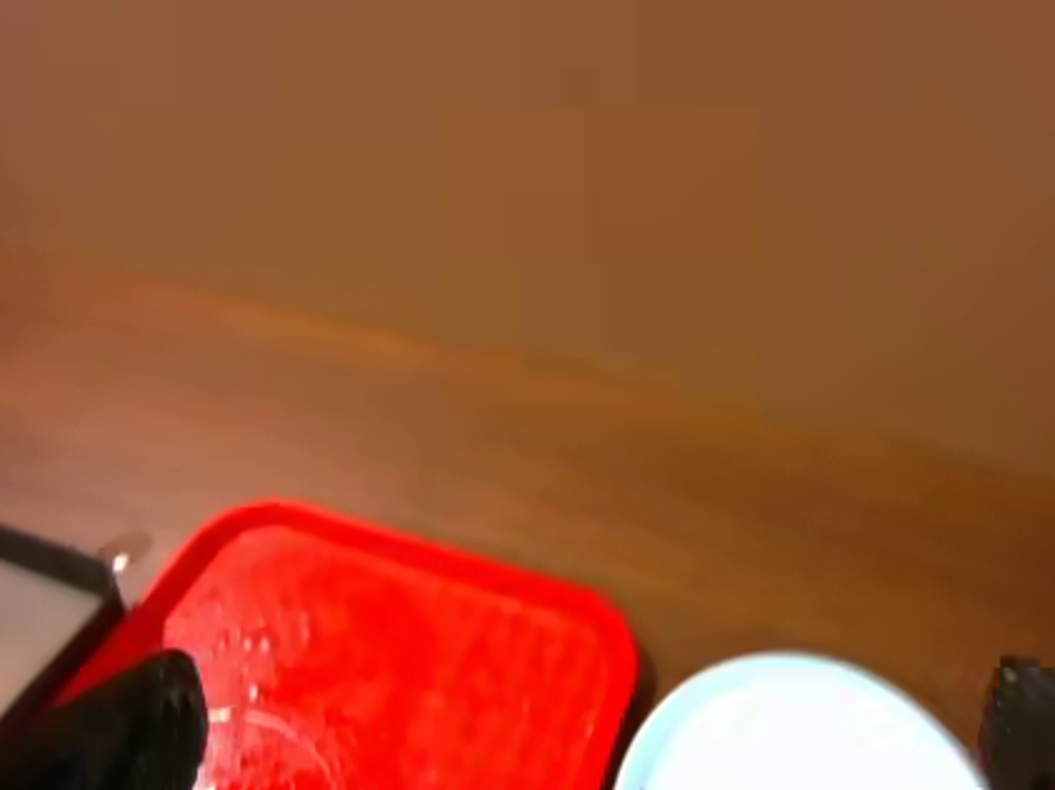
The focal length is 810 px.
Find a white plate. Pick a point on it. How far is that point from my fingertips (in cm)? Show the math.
Where the fingertips would meet: at (591, 692), depth: about 9.5 cm
White plate: at (786, 756), depth: about 42.5 cm
Forward = object depth - fingertip depth = 42.5 - 9.5 = 33.0 cm
Right of the fingertips: about 10.2 cm
Down from the fingertips: about 15.6 cm
Straight-line distance = sqrt(forward^2 + right^2 + down^2) = sqrt(33.0^2 + 10.2^2 + 15.6^2) = 37.9 cm
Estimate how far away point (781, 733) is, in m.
0.433
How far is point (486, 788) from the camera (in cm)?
42.2
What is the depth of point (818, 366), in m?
0.586
